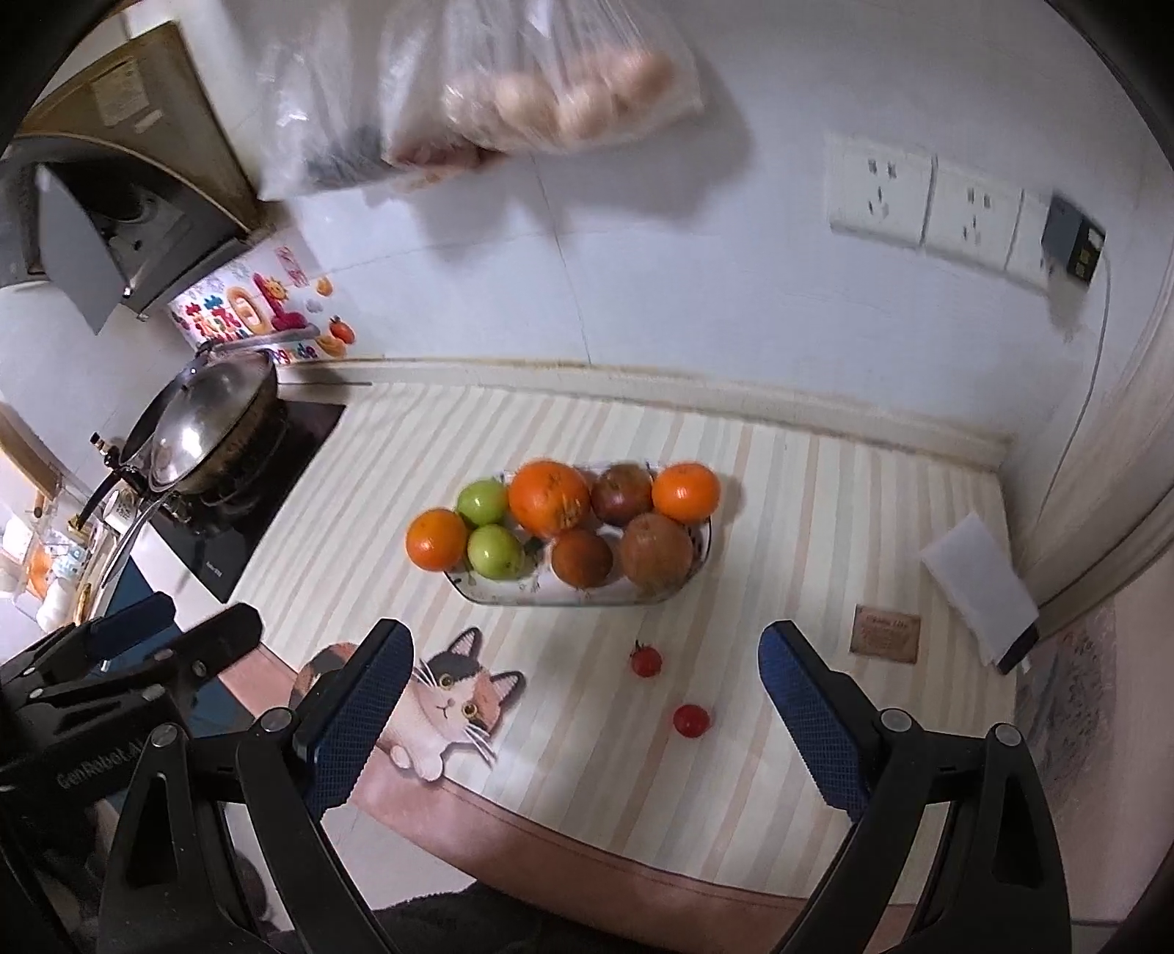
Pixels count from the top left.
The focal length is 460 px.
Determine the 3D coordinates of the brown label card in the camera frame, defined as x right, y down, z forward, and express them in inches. (11.2, 5.0, 13.6)
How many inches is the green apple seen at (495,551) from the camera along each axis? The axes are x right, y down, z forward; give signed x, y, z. (-3.3, 1.9, 16.7)
